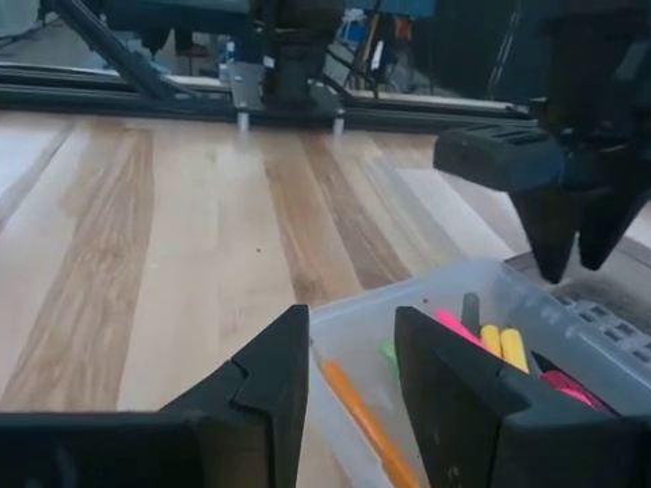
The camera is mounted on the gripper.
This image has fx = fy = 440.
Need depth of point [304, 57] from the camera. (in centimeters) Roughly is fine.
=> 47 cm.
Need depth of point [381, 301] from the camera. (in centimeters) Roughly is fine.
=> 21 cm.
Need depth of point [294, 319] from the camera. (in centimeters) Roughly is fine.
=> 9 cm.
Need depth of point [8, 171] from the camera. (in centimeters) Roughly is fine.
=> 33 cm.
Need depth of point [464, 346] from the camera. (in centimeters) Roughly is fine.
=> 8 cm.
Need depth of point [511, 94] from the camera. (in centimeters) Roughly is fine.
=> 381 cm.
